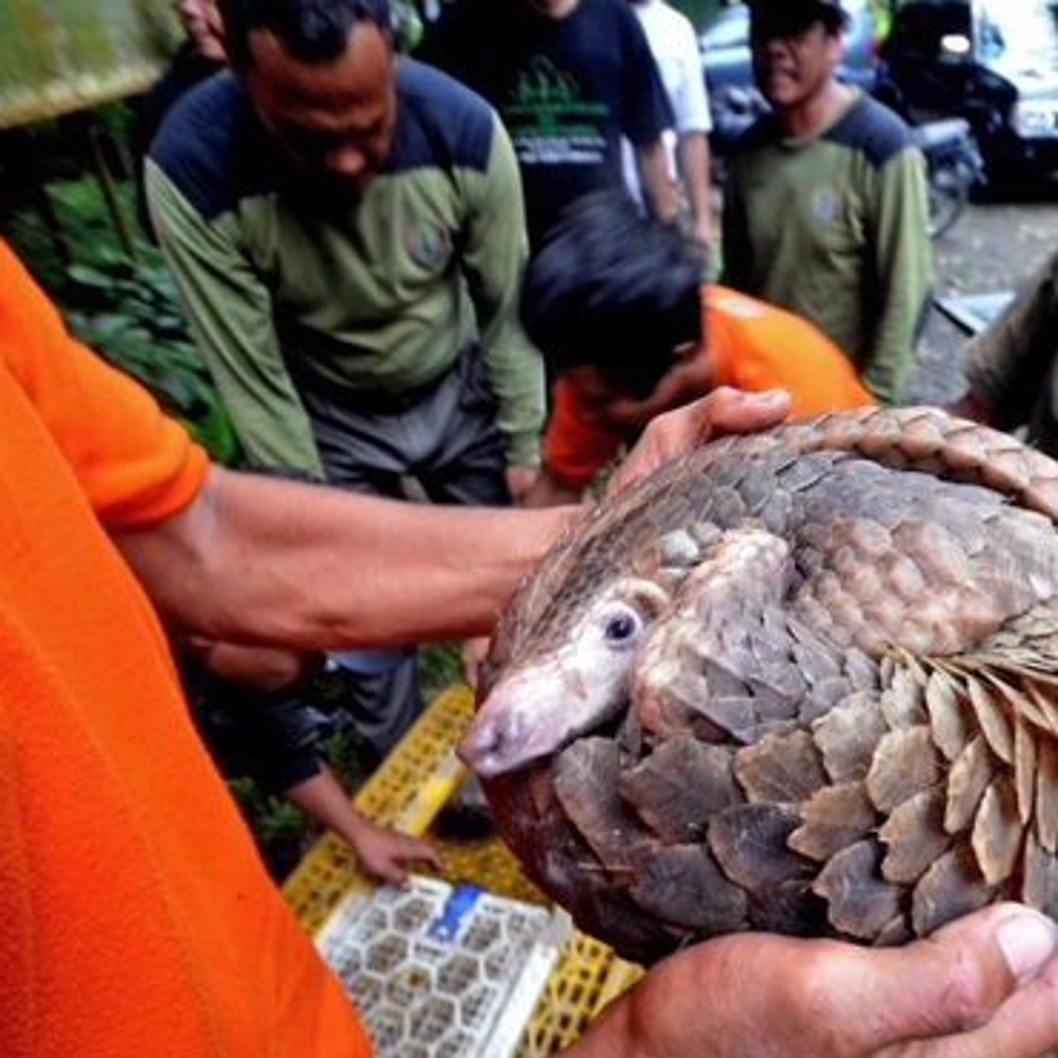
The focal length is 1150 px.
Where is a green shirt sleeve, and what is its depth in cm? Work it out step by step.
Pixel: (501, 298)
Opposite edges: (496, 121), (521, 464)
Size in the image = sqrt((521 - 496)**2 + (464 - 121)**2) = 344 px
Real size ~ 47.1 cm
Depth = focal length * real size / size in the image = 1150 * 47.1 / 344 = 157.5 cm
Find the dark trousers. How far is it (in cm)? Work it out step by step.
Pixel: (393, 470)
Opposite edges: (373, 753), (464, 350)
Size in the image = sqrt((464 - 373)**2 + (753 - 350)**2) = 413 px
Real size ~ 58.9 cm
Depth = focal length * real size / size in the image = 1150 * 58.9 / 413 = 164.0 cm
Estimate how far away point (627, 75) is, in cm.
181.1
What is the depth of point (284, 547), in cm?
90.2
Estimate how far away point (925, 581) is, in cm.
69.9
